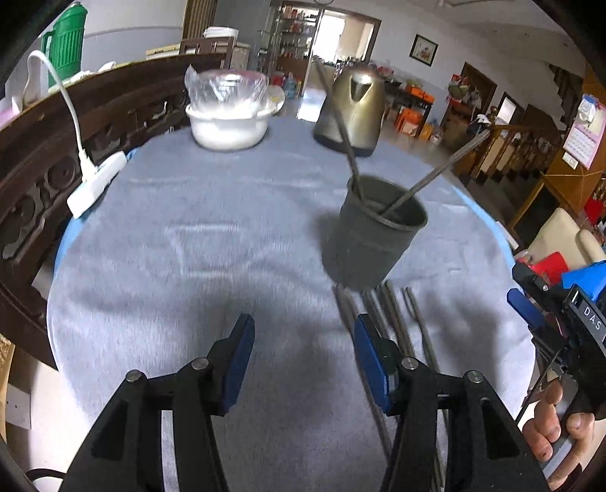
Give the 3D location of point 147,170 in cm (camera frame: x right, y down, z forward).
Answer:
(-27.1, -15.6, 32.0)

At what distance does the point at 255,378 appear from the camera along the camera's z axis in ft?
0.56

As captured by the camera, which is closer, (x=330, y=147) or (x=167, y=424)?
(x=167, y=424)

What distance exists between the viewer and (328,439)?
14.7 centimetres

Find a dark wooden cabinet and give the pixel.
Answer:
[45,151]

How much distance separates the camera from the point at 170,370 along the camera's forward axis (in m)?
0.16

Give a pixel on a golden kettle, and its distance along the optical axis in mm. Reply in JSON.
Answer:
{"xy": [352, 110], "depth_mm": 414}

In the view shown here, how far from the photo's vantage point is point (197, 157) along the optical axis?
1.219ft

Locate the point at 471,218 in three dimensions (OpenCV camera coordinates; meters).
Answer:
(0.398, -0.098, 0.437)

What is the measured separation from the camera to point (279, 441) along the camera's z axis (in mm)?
141

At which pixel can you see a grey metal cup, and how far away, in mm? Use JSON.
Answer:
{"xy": [373, 242], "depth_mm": 193}

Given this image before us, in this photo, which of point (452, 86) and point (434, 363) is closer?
point (434, 363)

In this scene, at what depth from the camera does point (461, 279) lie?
299 millimetres

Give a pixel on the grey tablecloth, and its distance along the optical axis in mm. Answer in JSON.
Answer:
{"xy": [212, 235], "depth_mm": 261}

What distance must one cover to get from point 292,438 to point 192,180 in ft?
1.19

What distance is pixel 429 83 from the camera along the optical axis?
9.886 ft

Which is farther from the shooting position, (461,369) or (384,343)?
(461,369)

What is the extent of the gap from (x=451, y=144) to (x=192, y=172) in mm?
4923

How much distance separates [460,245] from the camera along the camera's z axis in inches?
14.05

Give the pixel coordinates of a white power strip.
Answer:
(96, 181)

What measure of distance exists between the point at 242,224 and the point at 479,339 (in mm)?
351

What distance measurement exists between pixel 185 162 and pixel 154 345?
1.058 feet
